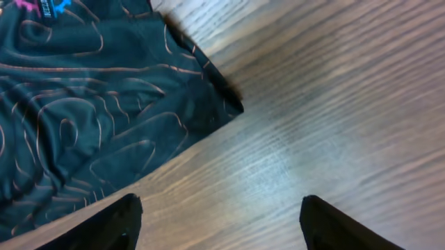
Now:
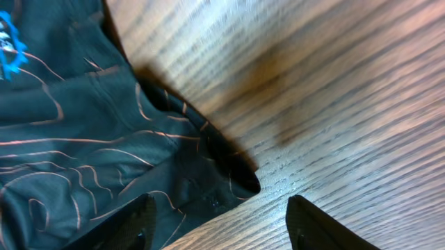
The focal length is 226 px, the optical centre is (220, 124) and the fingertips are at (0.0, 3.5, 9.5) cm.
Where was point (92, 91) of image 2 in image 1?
[129, 28]
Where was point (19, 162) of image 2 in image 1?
[59, 86]
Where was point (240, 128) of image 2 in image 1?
[232, 67]
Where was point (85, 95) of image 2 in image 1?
[124, 32]
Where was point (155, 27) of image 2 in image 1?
out of view
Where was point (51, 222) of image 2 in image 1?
[78, 140]
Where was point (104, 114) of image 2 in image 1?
[135, 49]
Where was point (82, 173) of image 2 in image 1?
[106, 100]
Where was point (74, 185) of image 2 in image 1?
[98, 110]
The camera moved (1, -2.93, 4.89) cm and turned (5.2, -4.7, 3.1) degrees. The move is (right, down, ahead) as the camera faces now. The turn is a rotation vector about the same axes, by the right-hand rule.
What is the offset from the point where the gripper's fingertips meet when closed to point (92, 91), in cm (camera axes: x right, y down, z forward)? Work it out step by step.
In image 1: (129, 28)
Lens distortion: small
Corrected for the turn = (129, 28) rotated by (-5.2, 4.7, -3.1) degrees = (148, 58)
Disparity in x = 148 - 92 = 56 px
Pixels from centre = 148 - 220 = -72 px
Depth = (focal length * move right - pixels from centre * move ahead) / disparity = (226 * 1 - (-72) * 4.89) / 56 = (226 - (-352.08)) / 56 = 578.08 / 56 = 10.3 cm
Right of the camera = (x - centre x) * depth / focal length = (92 - 220) * 10.3 / 226 = -5.8 cm
Down from the camera = (y - centre y) * depth / focal length = (91 - 124) * 10.3 / 226 = -1.5 cm
From the fingertips = (right, down, depth) - fingertips = (-5.8, -1.5, 10.3) - (0.0, 3.5, 9.5) = (-5.8, -5.0, 0.8) cm
Between the fingers? no
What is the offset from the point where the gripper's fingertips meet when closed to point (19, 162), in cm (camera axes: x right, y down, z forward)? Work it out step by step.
In image 1: (59, 86)
Lens distortion: small
Corrected for the turn = (59, 86) rotated by (-5.2, 4.7, -3.1) degrees = (86, 116)
Disparity in x = 86 - 19 = 67 px
Pixels from centre = 86 - 220 = -134 px
Depth = (focal length * move right - pixels from centre * move ahead) / disparity = (226 * 1 - (-134) * 4.89) / 67 = (226 - (-655.26)) / 67 = 881.26 / 67 = 13.2 cm
Right of the camera: about -11.9 cm
Down from the camera: about 2.3 cm
From the fingertips = (right, down, depth) - fingertips = (-11.9, 2.3, 13.2) - (0.0, 3.5, 9.5) = (-11.9, -1.2, 3.7) cm
Between the fingers? no
